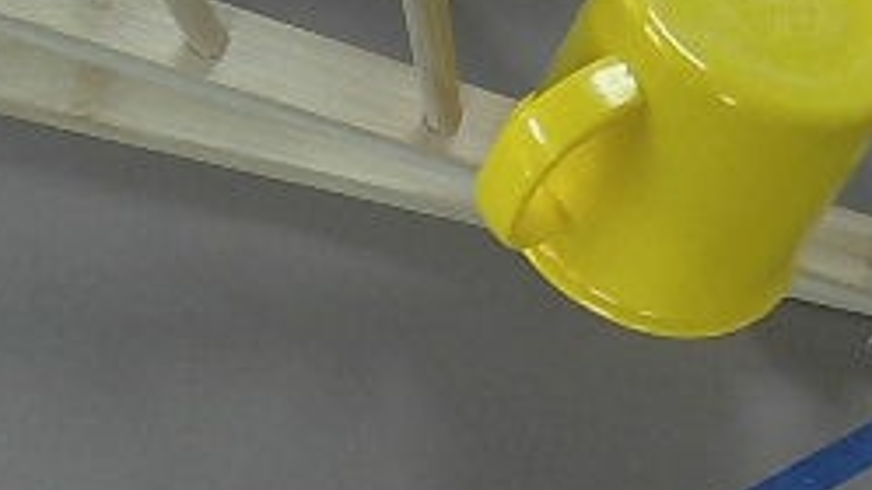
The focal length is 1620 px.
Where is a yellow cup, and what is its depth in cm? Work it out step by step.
Location: (730, 64)
Opposite edges: (570, 32), (837, 192)
Apparent size = √((837 - 570)² + (192 - 32)²) = 311 px
Real size ≈ 6.4 cm
Distance from the camera = focal length · real size / apparent size = 1620 · 6.4 / 311 = 33.3 cm
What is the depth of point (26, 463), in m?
0.423
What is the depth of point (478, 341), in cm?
42.2
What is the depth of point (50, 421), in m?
0.425
